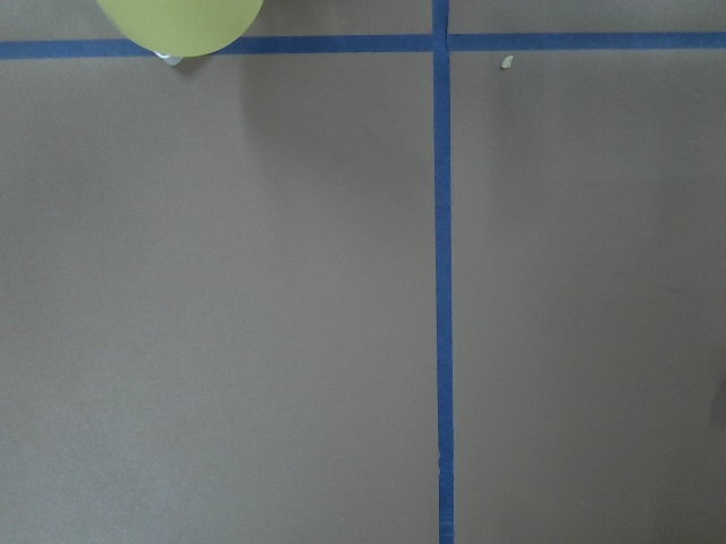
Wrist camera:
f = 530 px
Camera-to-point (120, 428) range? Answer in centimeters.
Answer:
32.7 centimetres
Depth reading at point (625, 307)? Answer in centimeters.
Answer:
33.3 centimetres
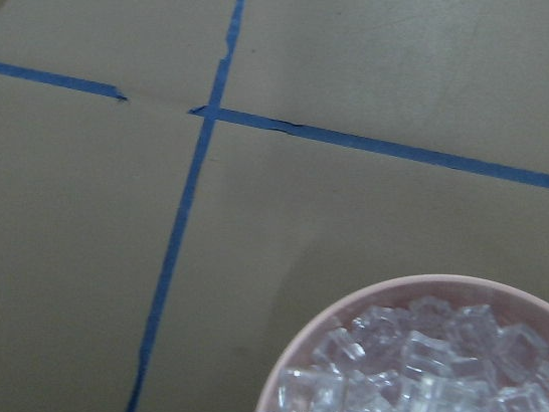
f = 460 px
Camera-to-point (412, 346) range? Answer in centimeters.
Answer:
28.1 centimetres
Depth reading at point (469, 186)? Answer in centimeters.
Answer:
34.2 centimetres
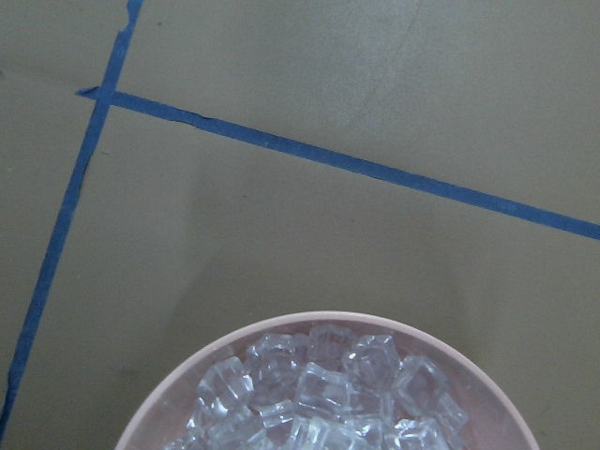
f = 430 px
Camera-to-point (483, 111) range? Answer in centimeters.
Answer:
30.0 centimetres
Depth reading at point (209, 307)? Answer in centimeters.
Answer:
28.7 centimetres
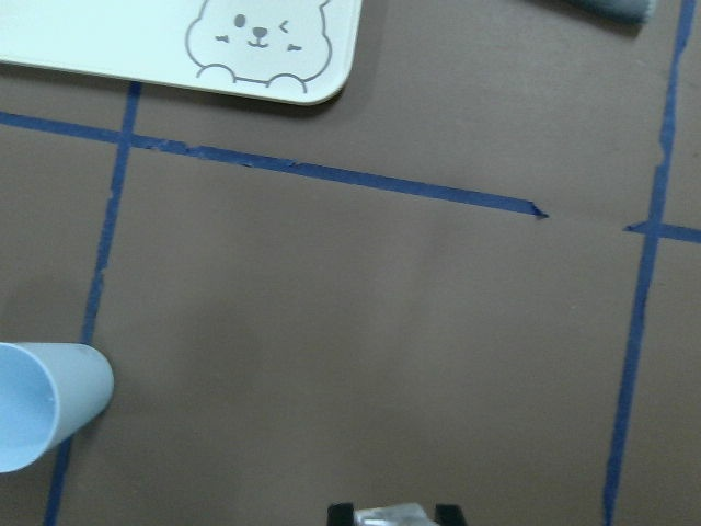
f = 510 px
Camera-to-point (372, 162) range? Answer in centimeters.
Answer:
37.5 centimetres
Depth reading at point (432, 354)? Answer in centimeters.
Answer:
36.5 centimetres
